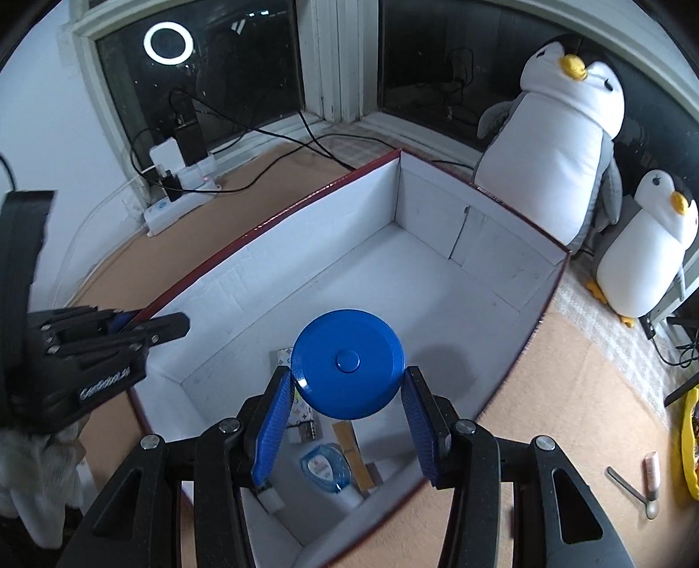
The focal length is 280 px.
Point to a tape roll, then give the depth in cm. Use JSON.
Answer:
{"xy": [323, 468], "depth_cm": 16.6}

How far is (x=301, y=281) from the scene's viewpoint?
27.0 cm

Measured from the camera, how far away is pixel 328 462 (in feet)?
0.56

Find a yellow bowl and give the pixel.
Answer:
(692, 443)

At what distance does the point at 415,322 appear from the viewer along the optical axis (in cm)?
25.4

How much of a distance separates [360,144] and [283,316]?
14.21 inches

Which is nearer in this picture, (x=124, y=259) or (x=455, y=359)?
(x=455, y=359)

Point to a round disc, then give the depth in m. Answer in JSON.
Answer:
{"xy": [347, 364], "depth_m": 0.109}

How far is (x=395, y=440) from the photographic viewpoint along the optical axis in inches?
7.02

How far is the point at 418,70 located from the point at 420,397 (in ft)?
2.03

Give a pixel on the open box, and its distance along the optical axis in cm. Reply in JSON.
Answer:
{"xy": [435, 276], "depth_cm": 28.4}

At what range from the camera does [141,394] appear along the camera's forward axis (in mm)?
131

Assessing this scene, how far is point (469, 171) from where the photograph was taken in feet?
1.36

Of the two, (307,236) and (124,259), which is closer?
(307,236)

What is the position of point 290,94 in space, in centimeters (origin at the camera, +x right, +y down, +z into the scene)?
(-12.1, -39.3, 47.0)

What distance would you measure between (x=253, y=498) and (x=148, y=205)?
43.6 centimetres

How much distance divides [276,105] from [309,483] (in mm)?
608

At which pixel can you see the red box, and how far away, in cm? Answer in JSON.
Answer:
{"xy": [517, 362], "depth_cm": 12.4}

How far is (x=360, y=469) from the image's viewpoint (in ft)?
0.56

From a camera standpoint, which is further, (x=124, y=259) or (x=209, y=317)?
(x=124, y=259)

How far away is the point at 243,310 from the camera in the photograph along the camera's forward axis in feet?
0.75

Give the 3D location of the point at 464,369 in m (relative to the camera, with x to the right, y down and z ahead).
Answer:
(0.103, 0.076, 0.225)
